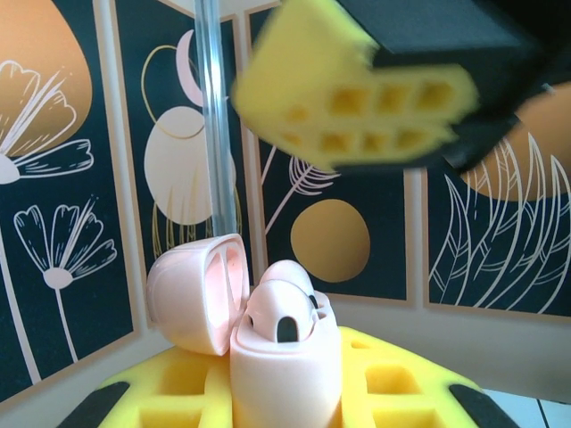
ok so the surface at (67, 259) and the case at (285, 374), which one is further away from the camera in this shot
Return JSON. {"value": "surface at (67, 259)"}
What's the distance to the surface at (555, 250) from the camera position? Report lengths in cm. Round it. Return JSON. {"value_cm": 57}
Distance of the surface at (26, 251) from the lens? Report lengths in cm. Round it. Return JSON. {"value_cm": 47}
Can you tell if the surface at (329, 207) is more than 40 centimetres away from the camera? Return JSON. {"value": true}
